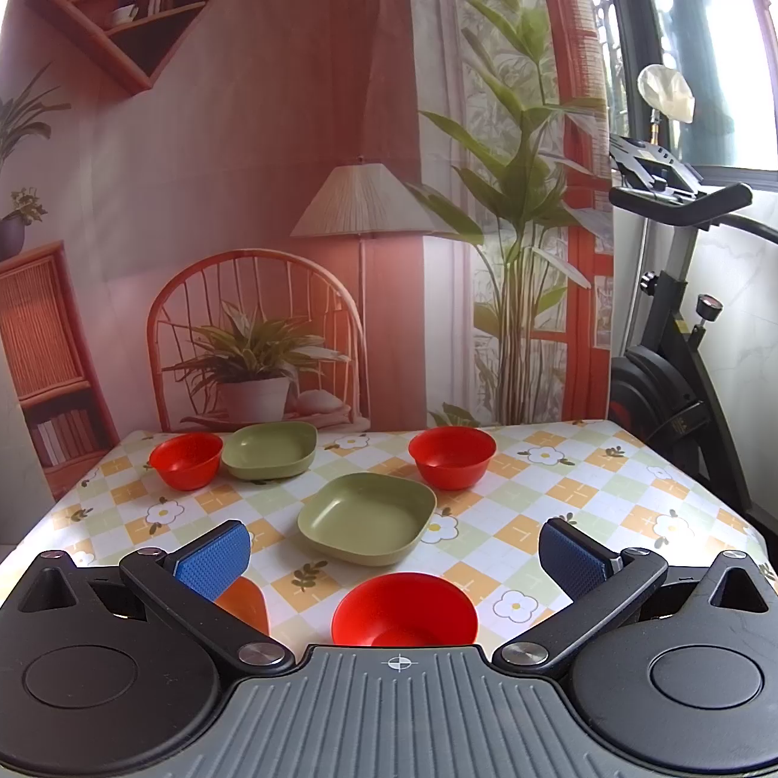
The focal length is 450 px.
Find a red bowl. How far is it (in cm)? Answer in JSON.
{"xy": [449, 447], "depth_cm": 65.2}
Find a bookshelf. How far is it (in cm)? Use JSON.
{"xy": [47, 355], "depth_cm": 71.2}
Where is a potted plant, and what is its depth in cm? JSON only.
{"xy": [253, 360], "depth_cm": 82.3}
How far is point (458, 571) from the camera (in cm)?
46.1
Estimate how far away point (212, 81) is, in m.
0.560
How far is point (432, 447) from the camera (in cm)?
65.0
